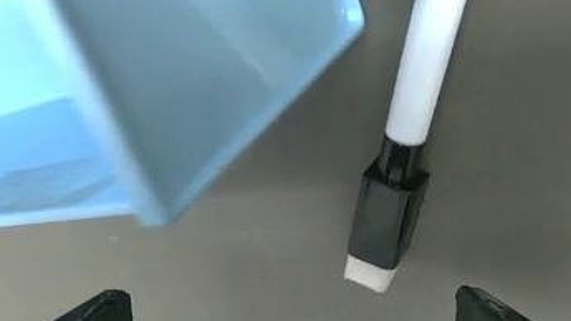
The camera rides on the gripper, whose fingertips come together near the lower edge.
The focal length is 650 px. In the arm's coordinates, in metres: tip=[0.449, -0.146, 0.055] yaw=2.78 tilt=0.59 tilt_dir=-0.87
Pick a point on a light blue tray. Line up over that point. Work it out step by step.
Light blue tray: pixel (0, 37)
Going straight down, the gripper lands at: (350, 241)
Gap right in the image: about -0.110 m
Gap up in the image: about 0.041 m
Image right, in the arm's axes = (cos(yaw), sin(yaw)) = (cos(2.78), sin(2.78)) = (-0.935, 0.354)
Image up, in the arm's axes = (-sin(yaw), cos(yaw)) = (-0.354, -0.935)
Move = gap right * image right + gap up * image up = -0.110 * (-0.935, 0.354) + 0.041 * (-0.354, -0.935) = (0.088, -0.077) m
New position = tip + move = (0.449, -0.146) + (0.088, -0.077) = (0.537, -0.223) m
Length of the move = sqrt(0.088^2 + (-0.077)^2) = 0.117 m
Lined up already (within 0.02 m)? 0.117 >= 0.02, so no
